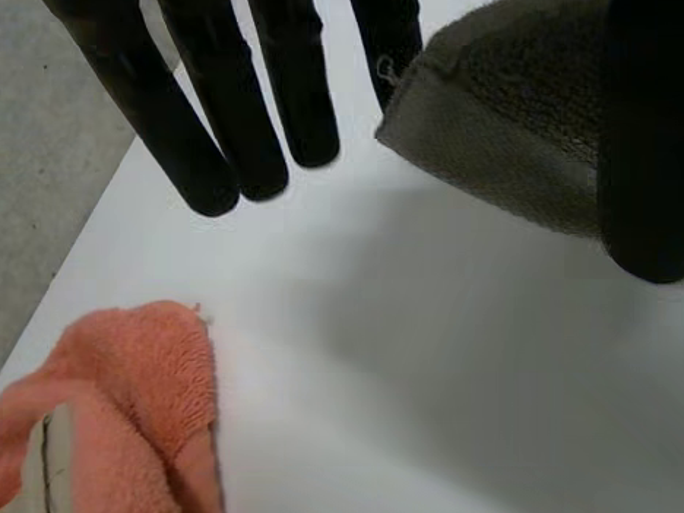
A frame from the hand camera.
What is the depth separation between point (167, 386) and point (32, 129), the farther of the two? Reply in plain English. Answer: Just about 10.4 inches.
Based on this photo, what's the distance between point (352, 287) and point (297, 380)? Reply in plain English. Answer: ~1.5 inches
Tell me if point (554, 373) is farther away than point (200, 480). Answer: no
